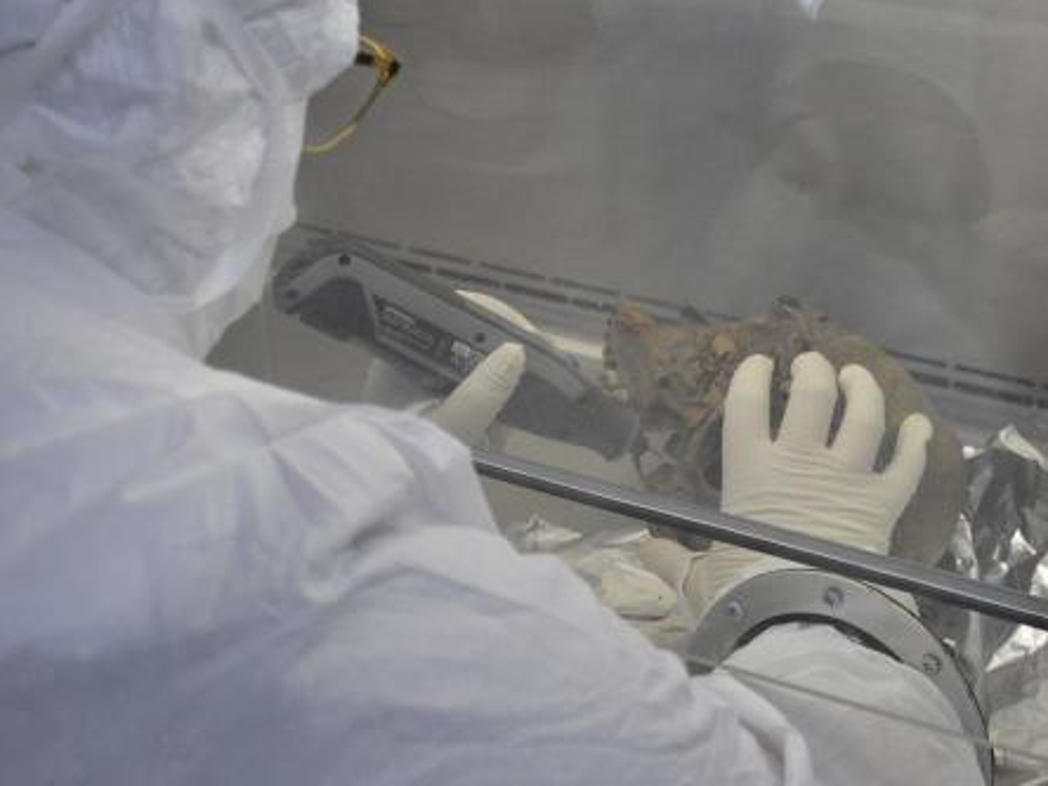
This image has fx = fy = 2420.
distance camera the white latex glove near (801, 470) 45.1 in
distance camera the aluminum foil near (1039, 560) 44.7 in
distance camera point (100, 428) 34.5 in
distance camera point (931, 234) 49.3 in
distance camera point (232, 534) 34.3 in
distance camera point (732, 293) 49.7 in
